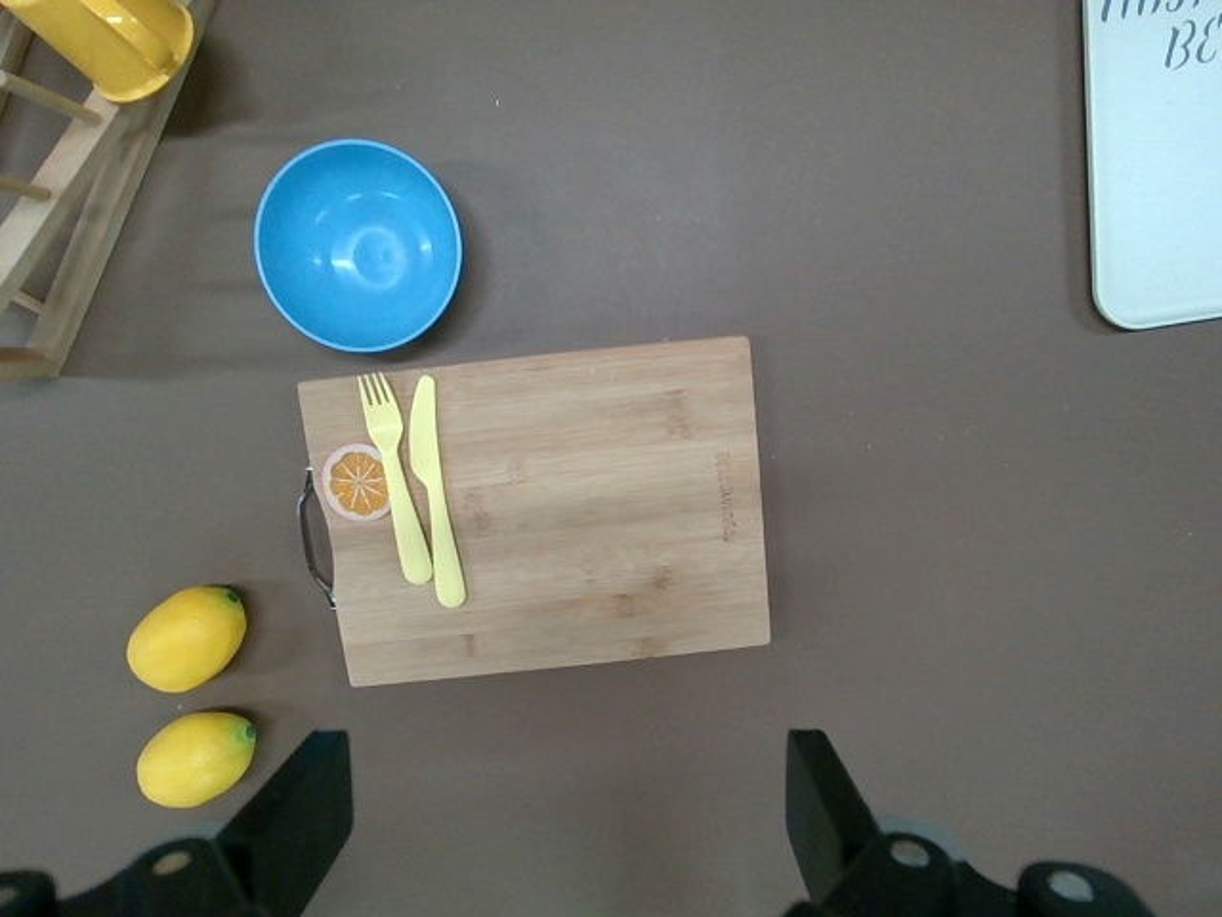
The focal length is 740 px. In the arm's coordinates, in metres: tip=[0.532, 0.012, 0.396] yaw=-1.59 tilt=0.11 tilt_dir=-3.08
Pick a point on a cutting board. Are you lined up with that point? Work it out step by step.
Cutting board: pixel (600, 467)
Where the gripper would land: (598, 448)
Gap right in the image ≈ 0.001 m
Gap up in the image ≈ -0.014 m
Image right, in the arm's axes = (cos(yaw), sin(yaw)) = (cos(-1.59), sin(-1.59)) = (-0.019, -1.000)
Image up, in the arm's axes = (-sin(yaw), cos(yaw)) = (1.000, -0.019)
Move = gap right × image right + gap up × image up = 0.001 × (-0.019, -1.000) + (-0.014) × (1.000, -0.019) = (-0.014, -0.001) m
New position = tip + move = (0.532, 0.012) + (-0.014, -0.001) = (0.518, 0.011) m
Length of the move = √((-0.014)² + (-0.001)²) = 0.014 m
Lined up (within 0.02 m)? 0.014 < 0.02, so yes
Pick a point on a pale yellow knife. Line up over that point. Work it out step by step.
Pale yellow knife: pixel (422, 428)
Where the gripper would land: (598, 448)
Gap right in the image ≈ -0.126 m
Gap up in the image ≈ 0.018 m
Image right, in the arm's axes = (cos(yaw), sin(yaw)) = (cos(-1.59), sin(-1.59)) = (-0.019, -1.000)
Image up, in the arm's axes = (-sin(yaw), cos(yaw)) = (1.000, -0.019)
Move = gap right × image right + gap up × image up = -0.126 × (-0.019, -1.000) + 0.018 × (1.000, -0.019) = (0.020, 0.126) m
New position = tip + move = (0.532, 0.012) + (0.020, 0.126) = (0.552, 0.138) m
Length of the move = √(0.020² + 0.126²) = 0.128 m
Lined up already (within 0.02 m)? 0.128 ≥ 0.02, so no
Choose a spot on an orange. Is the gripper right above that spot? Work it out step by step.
Orange: pixel (354, 478)
Where the gripper would land: (598, 448)
Gap right in the image ≈ -0.179 m
Gap up in the image ≈ -0.017 m
Image right, in the arm's axes = (cos(yaw), sin(yaw)) = (cos(-1.59), sin(-1.59)) = (-0.019, -1.000)
Image up, in the arm's axes = (-sin(yaw), cos(yaw)) = (1.000, -0.019)
Move = gap right × image right + gap up × image up = -0.179 × (-0.019, -1.000) + (-0.017) × (1.000, -0.019) = (-0.014, 0.179) m
New position = tip + move = (0.532, 0.012) + (-0.014, 0.179) = (0.518, 0.191) m
Length of the move = √((-0.014)² + 0.179²) = 0.180 m
Lined up (within 0.02 m)? 0.180 ≥ 0.02, so no
